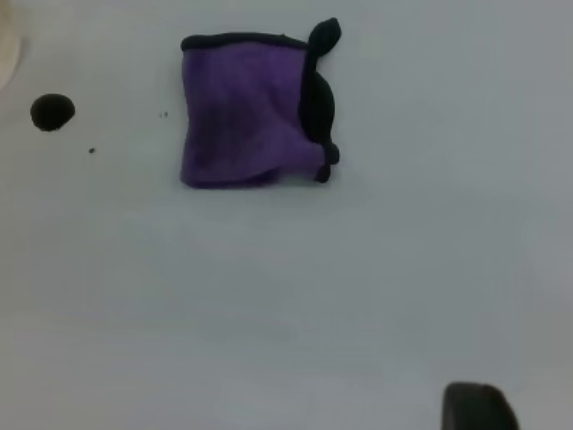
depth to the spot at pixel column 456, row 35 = 61.4 cm
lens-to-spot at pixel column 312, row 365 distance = 49.7 cm
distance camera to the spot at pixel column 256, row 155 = 55.3 cm
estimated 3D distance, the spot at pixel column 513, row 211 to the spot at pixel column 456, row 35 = 14.5 cm
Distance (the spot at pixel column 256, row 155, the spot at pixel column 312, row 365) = 14.0 cm
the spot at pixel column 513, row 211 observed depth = 54.0 cm
